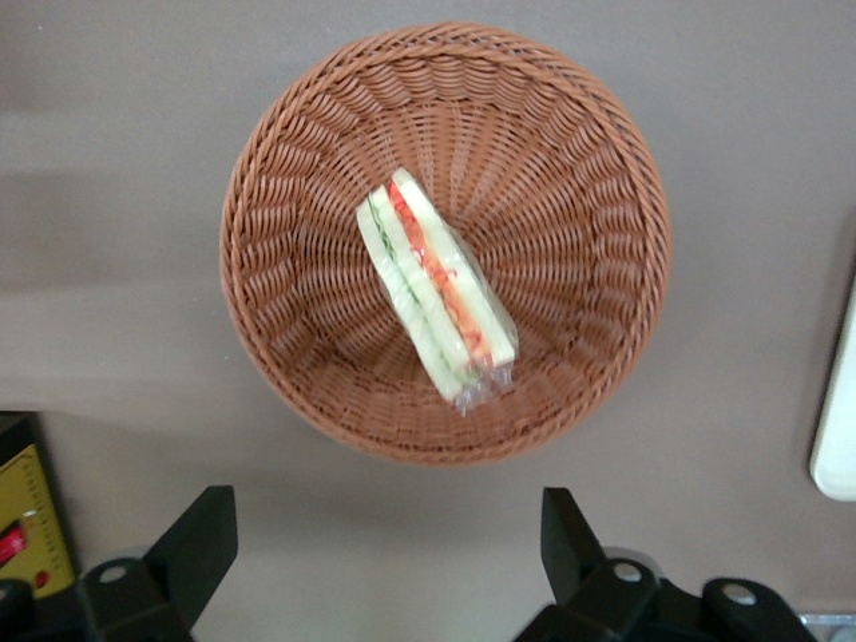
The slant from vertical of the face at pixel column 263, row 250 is 28°.
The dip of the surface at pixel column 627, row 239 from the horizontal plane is 65°.
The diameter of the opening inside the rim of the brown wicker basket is 27.3 cm.
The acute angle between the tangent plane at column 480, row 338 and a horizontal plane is 37°.
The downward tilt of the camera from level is 71°.
